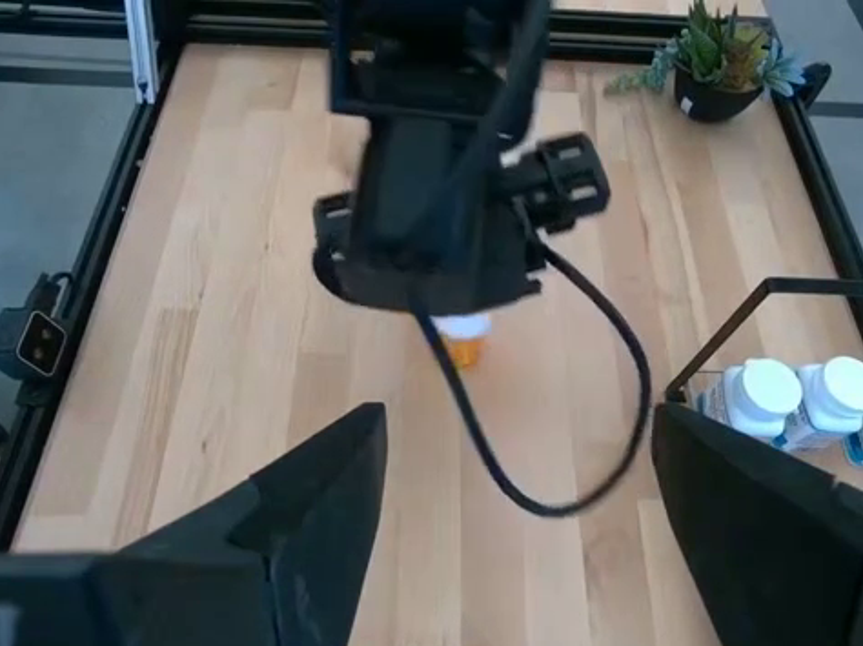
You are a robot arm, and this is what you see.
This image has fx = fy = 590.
> To tow the white medicine bottle at pixel (x=751, y=399) over to the white-capped orange bottle at pixel (x=465, y=330), which way should the robot drag it, left or right?
left
> Which side of the white-capped orange bottle at pixel (x=465, y=330) would I tap, right or left as seen in the image, to move it farther from the white cap at pixel (x=852, y=383)?
right
> Assuming x increases rightward, does the white medicine bottle at pixel (x=751, y=399) have a larger x-coordinate than the image's centre pixel?
yes
> If the white cap at pixel (x=852, y=383) were pushed directly toward the centre of the photo, which way would it move in the image, left or right?
left
